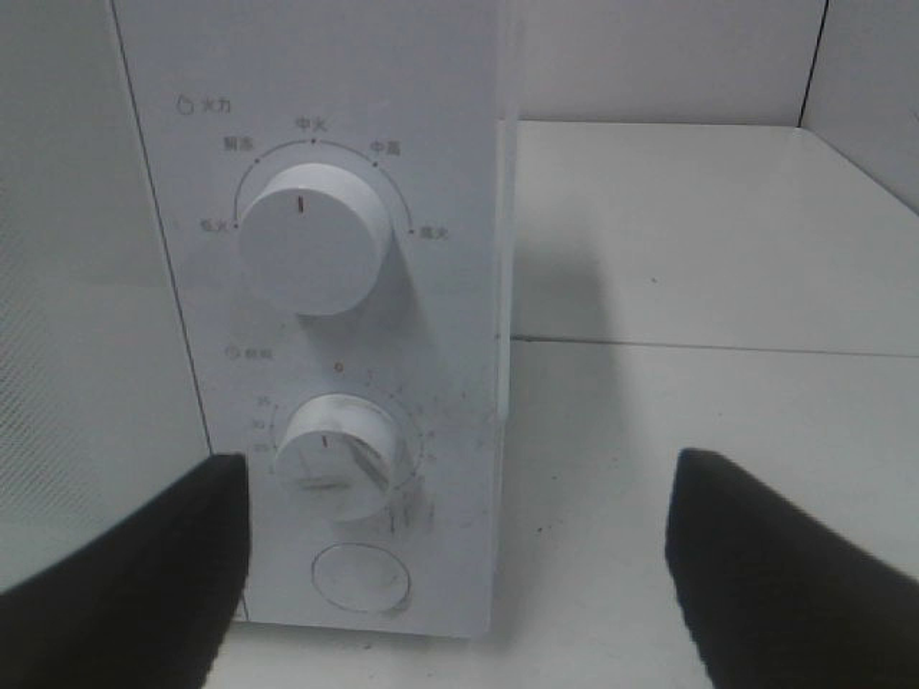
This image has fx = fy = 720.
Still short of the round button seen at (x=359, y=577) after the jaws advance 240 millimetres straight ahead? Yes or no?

No

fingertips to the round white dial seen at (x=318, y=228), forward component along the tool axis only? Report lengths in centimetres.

Roughly 7.3 centimetres.

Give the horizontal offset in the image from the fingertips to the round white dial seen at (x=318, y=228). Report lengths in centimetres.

Roughly 3.4 centimetres to the left.

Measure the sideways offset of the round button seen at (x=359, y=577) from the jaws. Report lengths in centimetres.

3.4 centimetres to the left, approximately.

